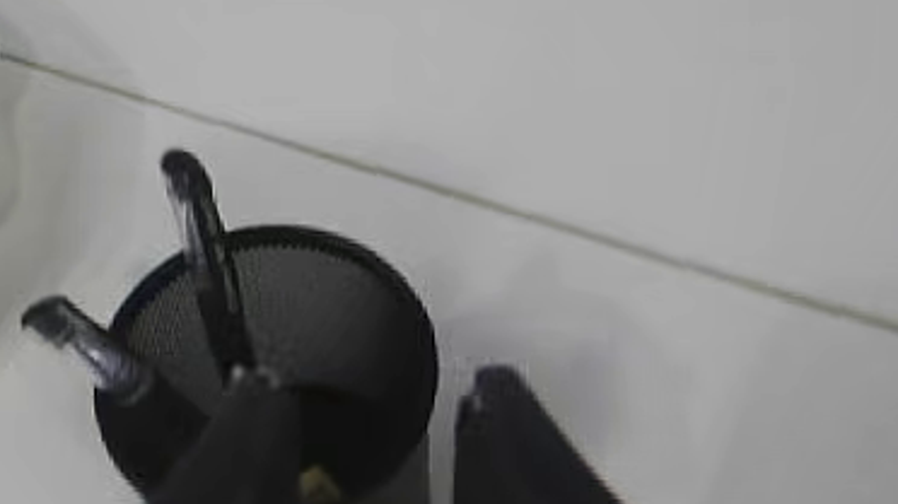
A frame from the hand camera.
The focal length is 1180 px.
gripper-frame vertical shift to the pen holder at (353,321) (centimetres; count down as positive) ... 11
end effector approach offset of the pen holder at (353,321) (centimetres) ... 18
